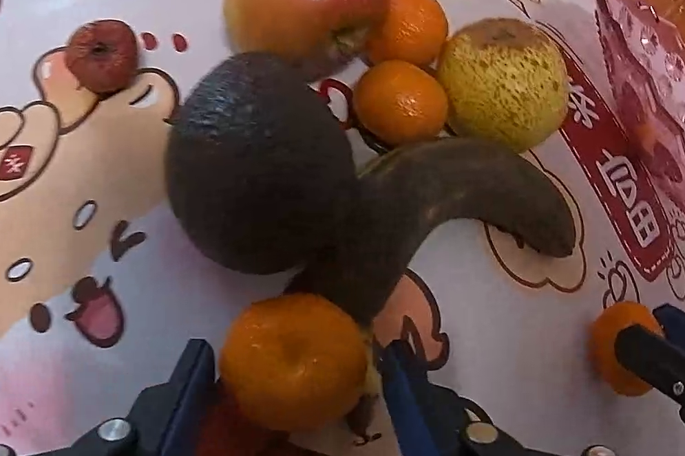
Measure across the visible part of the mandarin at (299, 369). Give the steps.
Physical size ≈ 3.8 cm
Edges: (299, 433), (301, 293)
Size in the image = √((301 − 299)² + (433 − 293)²) = 140 px
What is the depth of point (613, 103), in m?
0.256
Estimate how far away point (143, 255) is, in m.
0.139
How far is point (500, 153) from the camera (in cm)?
15.3
